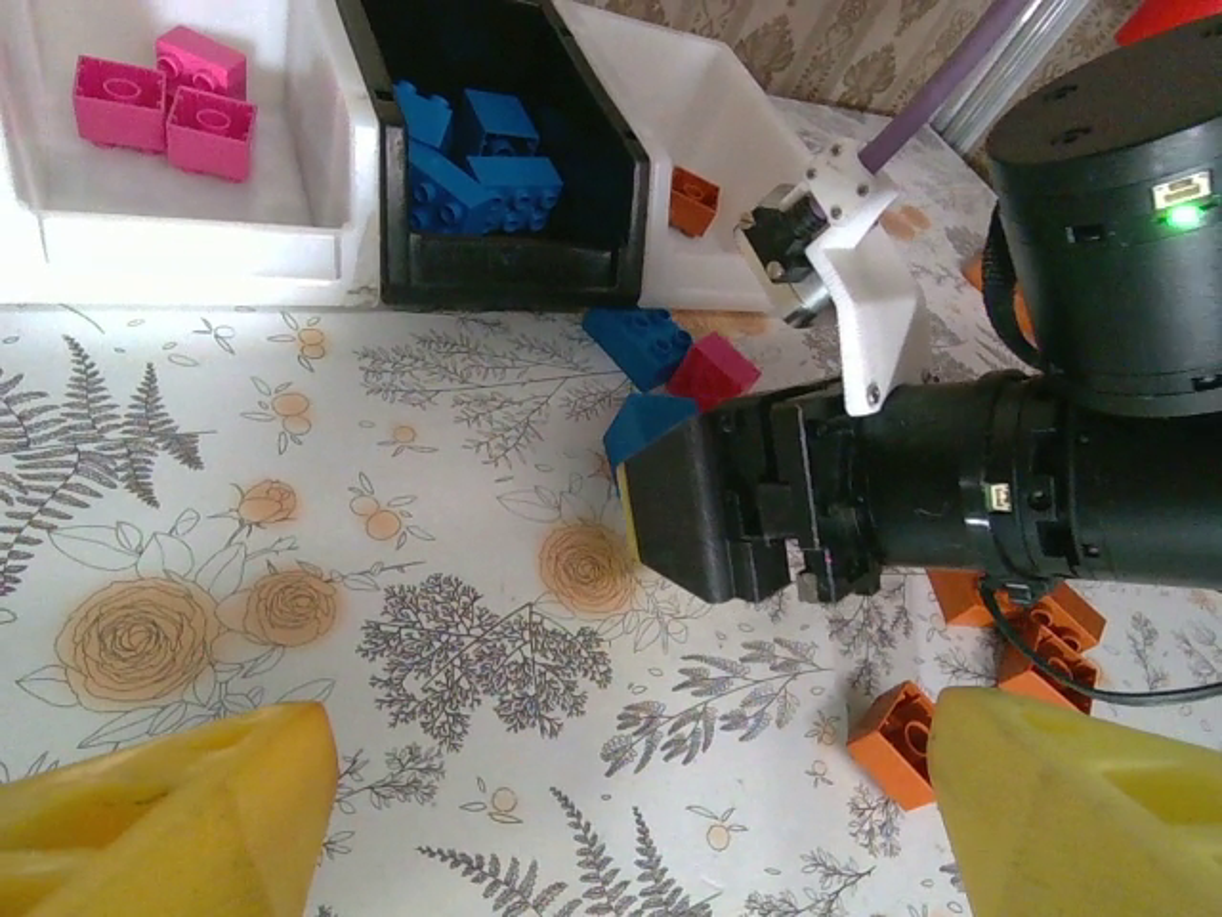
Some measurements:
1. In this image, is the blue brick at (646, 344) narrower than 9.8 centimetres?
Yes
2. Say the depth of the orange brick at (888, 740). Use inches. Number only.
10.8
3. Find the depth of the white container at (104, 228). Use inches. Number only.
9.5
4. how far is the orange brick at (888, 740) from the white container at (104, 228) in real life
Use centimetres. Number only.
32.5
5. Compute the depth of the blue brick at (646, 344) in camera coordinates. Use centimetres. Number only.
35.1
